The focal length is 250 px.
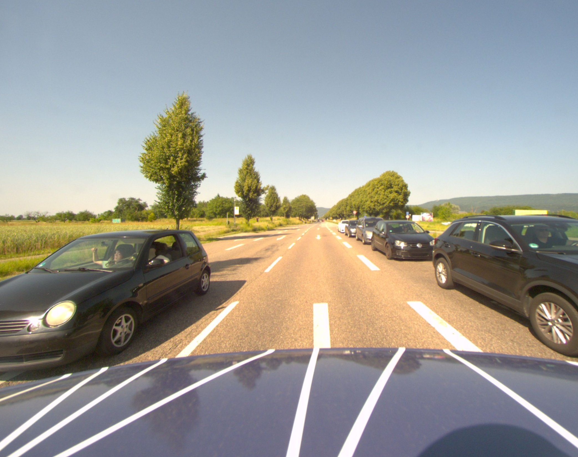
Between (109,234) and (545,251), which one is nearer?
(545,251)

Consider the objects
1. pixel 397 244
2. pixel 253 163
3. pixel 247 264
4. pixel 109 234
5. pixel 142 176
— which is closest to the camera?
pixel 397 244

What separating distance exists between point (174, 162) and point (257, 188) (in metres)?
20.6

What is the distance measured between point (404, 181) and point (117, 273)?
79.5 meters

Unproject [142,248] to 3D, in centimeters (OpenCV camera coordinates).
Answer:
(-218, 29, 413)

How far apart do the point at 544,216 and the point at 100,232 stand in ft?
150

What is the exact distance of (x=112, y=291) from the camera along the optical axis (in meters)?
3.49

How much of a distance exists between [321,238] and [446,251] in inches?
643

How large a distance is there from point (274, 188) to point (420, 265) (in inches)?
2106

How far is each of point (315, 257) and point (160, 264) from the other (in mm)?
7178

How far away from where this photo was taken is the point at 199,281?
5608 millimetres

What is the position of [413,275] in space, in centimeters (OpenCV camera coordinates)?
(367, 135, 705)

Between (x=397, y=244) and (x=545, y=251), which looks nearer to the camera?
(x=545, y=251)

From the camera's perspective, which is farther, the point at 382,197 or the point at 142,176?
the point at 382,197

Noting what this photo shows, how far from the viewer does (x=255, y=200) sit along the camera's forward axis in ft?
128

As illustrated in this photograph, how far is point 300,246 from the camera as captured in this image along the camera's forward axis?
15378mm

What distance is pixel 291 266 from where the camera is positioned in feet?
30.1

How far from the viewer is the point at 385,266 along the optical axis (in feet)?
27.5

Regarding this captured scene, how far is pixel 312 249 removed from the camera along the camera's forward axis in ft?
45.1

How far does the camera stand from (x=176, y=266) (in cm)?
548

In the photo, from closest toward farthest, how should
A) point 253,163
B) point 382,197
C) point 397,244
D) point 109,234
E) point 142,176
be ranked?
point 397,244, point 142,176, point 109,234, point 253,163, point 382,197

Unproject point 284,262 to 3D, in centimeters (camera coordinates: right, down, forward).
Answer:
(-10, 131, 996)

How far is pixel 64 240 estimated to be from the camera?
18.0 meters
